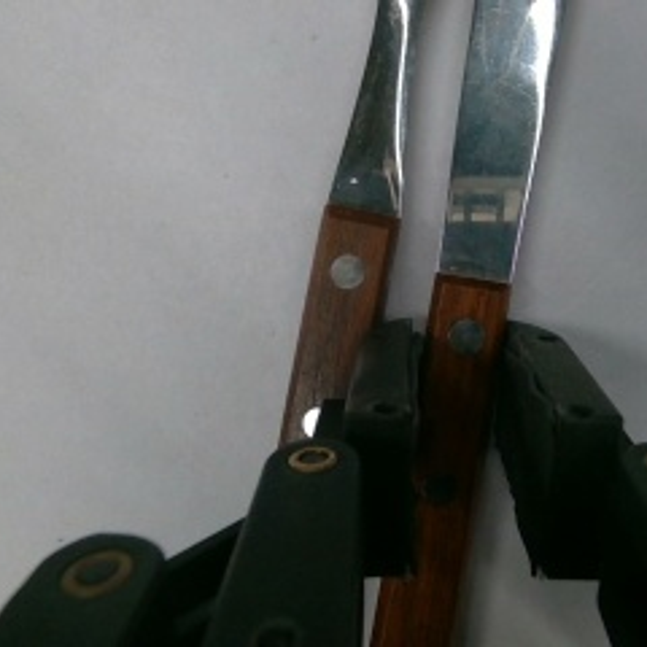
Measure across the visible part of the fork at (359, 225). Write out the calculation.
Real span ≈ 1.3 cm
Edges: (320, 218), (397, 232)
Span in pixels = √((397 - 320)² + (232 - 218)²) = 78 px
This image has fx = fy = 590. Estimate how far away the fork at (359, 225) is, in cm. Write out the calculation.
Depth = focal length · real span / span in pixels = 590 · 1.3 / 78 = 9.8 cm
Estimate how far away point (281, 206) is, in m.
0.106
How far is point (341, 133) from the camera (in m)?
0.103
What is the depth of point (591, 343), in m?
0.105
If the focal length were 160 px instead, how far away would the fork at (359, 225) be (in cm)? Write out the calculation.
Depth = focal length · real span / span in pixels = 160 · 1.3 / 78 = 2.7 cm
